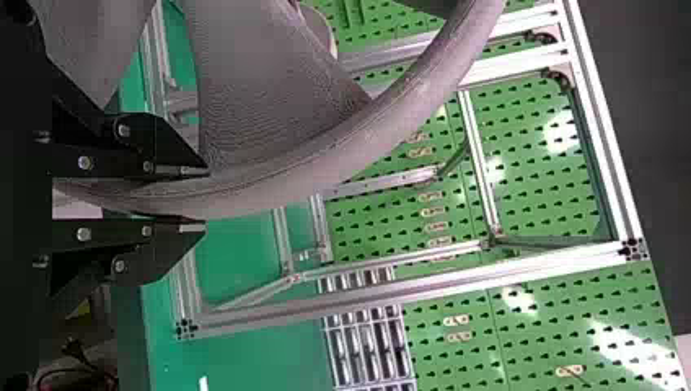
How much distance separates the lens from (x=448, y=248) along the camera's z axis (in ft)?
2.30

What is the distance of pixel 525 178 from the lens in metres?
1.13

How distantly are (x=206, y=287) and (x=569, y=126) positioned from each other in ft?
3.90

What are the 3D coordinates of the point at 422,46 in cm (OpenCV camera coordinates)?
(7.5, -15.1, 34.6)

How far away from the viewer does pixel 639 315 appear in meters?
1.06

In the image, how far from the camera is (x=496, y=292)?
3.630 ft

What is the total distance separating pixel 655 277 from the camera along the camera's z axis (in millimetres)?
1063

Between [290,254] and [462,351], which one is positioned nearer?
[290,254]

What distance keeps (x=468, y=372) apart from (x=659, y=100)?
43.21 inches

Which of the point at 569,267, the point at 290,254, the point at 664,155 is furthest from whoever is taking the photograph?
the point at 664,155

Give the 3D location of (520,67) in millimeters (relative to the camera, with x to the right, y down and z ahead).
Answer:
(163, -123, 327)

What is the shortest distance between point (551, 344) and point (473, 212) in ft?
1.53

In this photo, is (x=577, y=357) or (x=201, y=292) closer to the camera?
(x=201, y=292)

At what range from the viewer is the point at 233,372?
1.436ft

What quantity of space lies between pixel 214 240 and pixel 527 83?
3.703 ft

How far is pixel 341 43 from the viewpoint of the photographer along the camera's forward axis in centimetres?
124.1

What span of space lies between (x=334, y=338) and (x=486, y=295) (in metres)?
0.50

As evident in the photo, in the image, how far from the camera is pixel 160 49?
14.95 inches

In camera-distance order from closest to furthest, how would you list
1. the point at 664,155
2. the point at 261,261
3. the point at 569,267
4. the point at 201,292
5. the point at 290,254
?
the point at 569,267 < the point at 201,292 < the point at 261,261 < the point at 290,254 < the point at 664,155

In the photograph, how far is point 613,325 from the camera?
3.489ft

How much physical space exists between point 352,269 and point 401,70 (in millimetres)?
784

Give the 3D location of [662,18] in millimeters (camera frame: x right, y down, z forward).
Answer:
(1070, -612, 1185)

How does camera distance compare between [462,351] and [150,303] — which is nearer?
[150,303]
